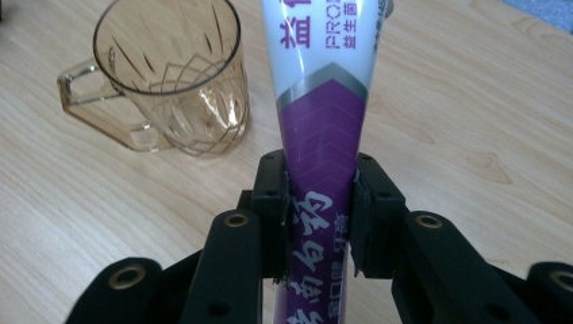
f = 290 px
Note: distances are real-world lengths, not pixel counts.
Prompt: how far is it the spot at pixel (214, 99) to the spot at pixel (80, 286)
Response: Approximately 6.4 inches.

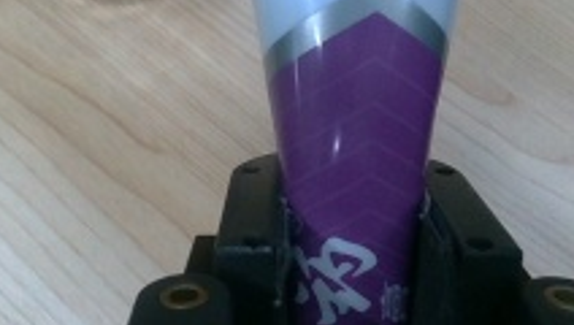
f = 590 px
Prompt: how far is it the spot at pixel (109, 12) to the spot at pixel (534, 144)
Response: Approximately 6.3 inches.

